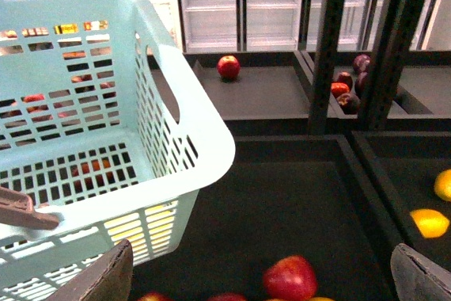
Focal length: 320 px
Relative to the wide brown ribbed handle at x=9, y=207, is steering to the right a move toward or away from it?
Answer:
away from
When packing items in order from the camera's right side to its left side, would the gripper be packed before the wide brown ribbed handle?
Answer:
yes
